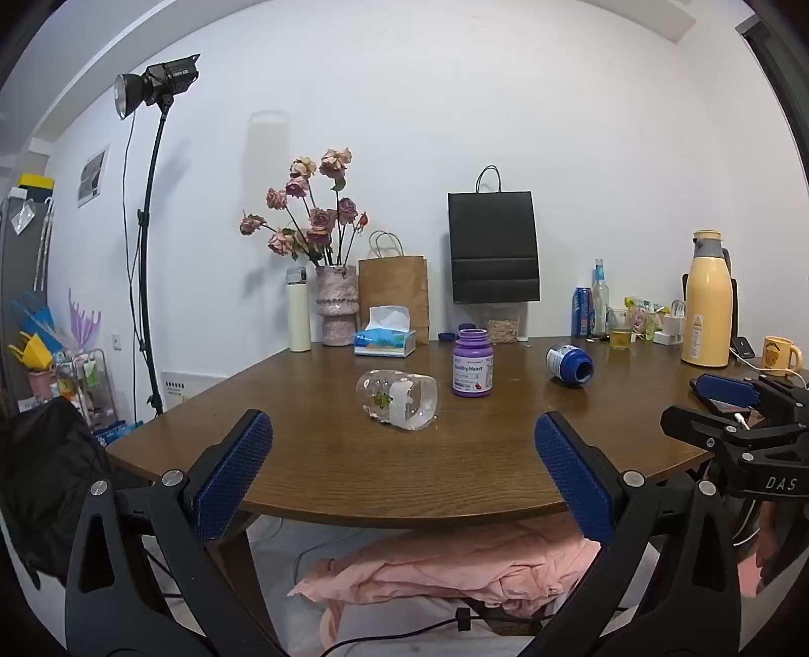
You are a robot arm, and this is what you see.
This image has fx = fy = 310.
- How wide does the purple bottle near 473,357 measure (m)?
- 0.060 m.
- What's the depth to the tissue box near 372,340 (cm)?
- 76.7 cm.
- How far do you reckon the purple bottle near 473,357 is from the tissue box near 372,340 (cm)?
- 35.8 cm.
